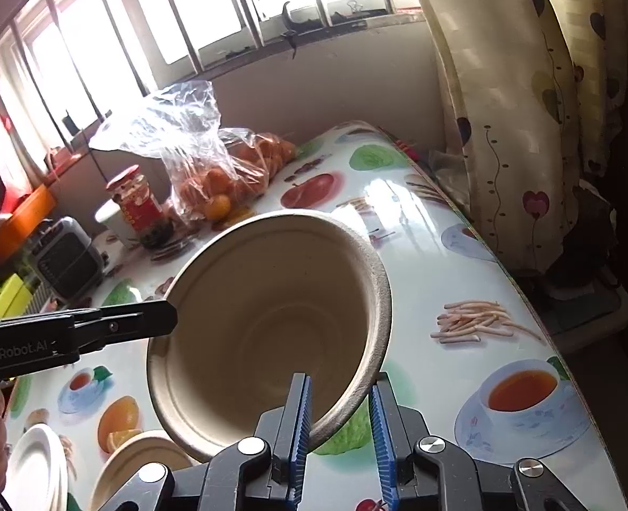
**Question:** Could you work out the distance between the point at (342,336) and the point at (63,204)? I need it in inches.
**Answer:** 36.8

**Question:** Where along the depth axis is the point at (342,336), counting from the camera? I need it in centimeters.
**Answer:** 16.6

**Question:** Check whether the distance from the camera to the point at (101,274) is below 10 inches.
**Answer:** no

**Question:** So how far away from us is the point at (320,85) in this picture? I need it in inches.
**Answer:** 24.3

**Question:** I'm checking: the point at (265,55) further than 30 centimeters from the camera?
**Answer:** yes

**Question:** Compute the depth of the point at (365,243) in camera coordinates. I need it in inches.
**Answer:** 5.8

